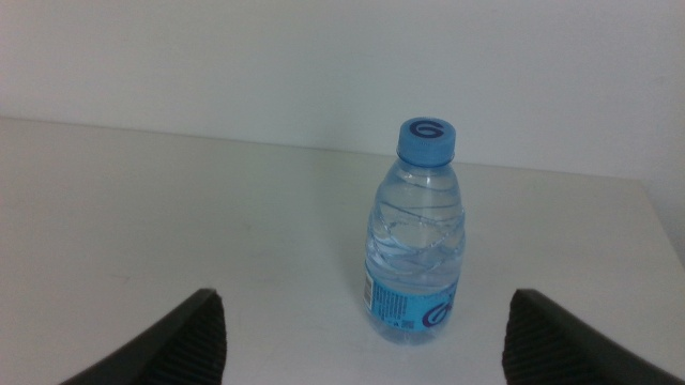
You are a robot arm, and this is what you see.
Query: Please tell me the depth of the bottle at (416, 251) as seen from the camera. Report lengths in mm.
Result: About 287 millimetres
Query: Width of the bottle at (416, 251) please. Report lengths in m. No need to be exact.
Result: About 0.06 metres
